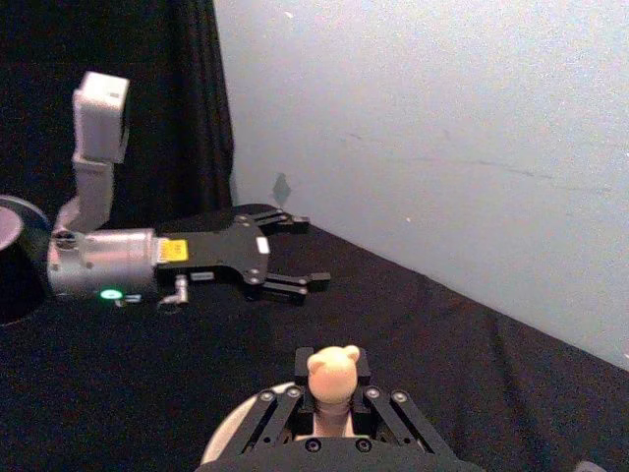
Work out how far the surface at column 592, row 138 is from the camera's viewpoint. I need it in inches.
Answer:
14.5 in
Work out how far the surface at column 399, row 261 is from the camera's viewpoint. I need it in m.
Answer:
0.607 m
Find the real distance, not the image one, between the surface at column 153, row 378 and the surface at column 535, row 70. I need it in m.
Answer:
0.494 m
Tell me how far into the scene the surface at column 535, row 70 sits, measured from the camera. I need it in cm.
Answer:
39.2 cm
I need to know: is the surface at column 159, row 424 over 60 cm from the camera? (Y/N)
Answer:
N
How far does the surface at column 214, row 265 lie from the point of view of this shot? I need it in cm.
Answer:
32.8 cm
